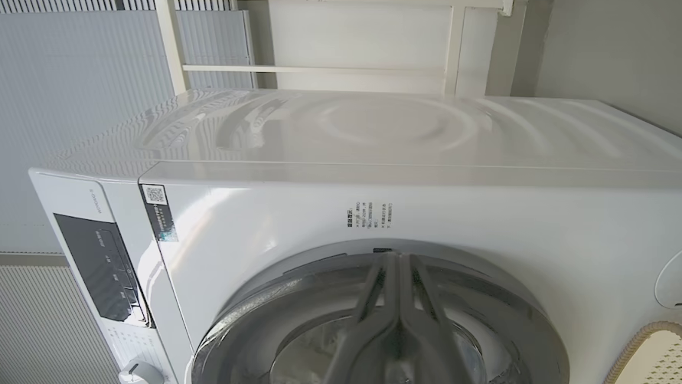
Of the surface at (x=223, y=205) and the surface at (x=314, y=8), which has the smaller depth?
The surface at (x=223, y=205).
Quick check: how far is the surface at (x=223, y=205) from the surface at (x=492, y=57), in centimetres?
About 95.7 centimetres.
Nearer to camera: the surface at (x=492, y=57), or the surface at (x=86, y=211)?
The surface at (x=86, y=211).
